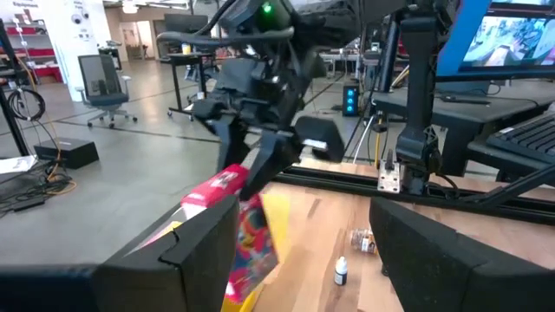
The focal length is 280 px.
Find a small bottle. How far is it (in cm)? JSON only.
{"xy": [340, 278], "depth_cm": 43.5}
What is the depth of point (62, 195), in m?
2.348
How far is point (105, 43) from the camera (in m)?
5.212
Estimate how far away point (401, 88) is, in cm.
115.6
